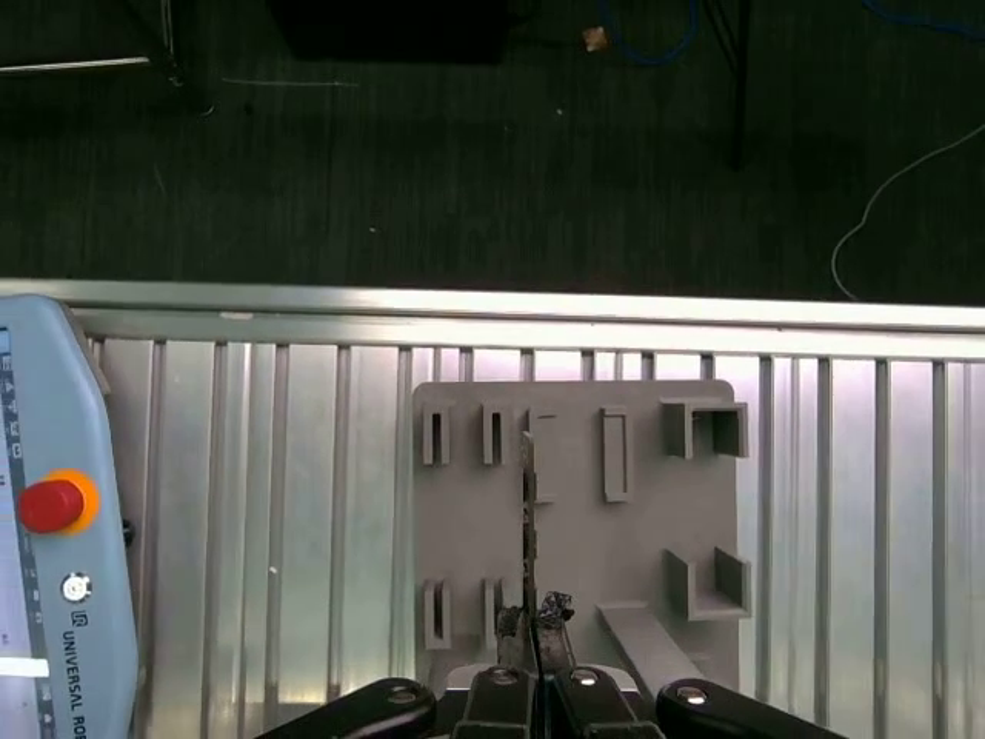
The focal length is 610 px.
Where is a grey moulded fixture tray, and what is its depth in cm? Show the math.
Position in the image: (634, 473)
Endpoints: (416, 539), (736, 535)
Apparent size = √((736 − 416)² + (539 − 535)²) = 320 px
Real size ≈ 20.5 cm
Distance = focal length × real size / apparent size = 610 × 20.5 / 320 = 39.1 cm
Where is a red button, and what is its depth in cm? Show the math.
Position in the image: (50, 507)
Endpoints: (47, 480), (54, 532)
Apparent size = √((54 − 47)² + (532 − 480)²) = 52 px
Real size ≈ 2.9 cm
Distance = focal length × real size / apparent size = 610 × 2.9 / 52 = 34.0 cm
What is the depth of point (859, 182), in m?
1.243
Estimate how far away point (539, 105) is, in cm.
121.4
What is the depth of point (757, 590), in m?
0.396
